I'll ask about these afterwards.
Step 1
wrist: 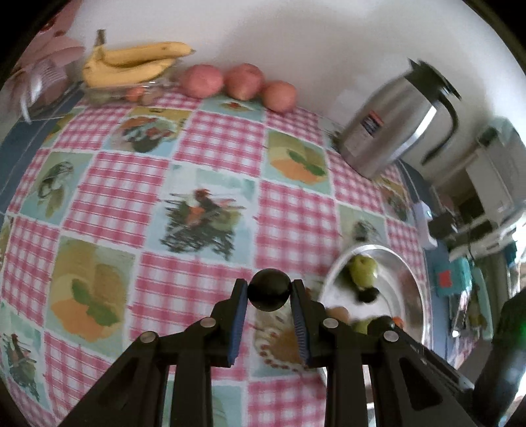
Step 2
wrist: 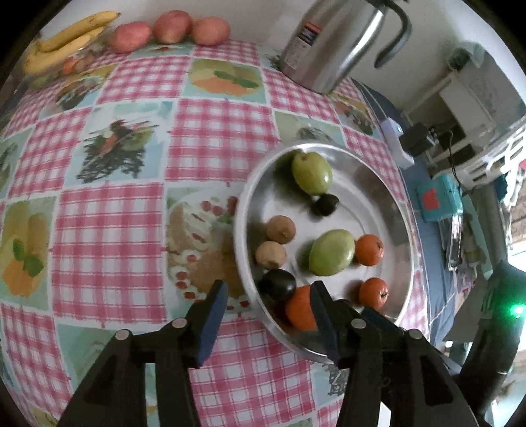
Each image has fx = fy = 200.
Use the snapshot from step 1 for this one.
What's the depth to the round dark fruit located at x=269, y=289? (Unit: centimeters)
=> Looks like 11.4 cm.
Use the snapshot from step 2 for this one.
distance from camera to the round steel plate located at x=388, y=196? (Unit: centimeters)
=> It's 23.8 cm away.
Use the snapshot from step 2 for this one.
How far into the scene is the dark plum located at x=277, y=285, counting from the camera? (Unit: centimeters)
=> Approximately 15.5 cm.
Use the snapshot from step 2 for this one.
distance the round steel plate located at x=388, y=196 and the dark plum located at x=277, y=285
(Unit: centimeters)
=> ~20.0 cm
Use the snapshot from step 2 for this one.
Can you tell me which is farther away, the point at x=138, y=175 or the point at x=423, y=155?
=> The point at x=423, y=155 sits farther back.
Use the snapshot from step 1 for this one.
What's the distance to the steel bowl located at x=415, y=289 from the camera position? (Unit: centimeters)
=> Its depth is about 26.5 cm.
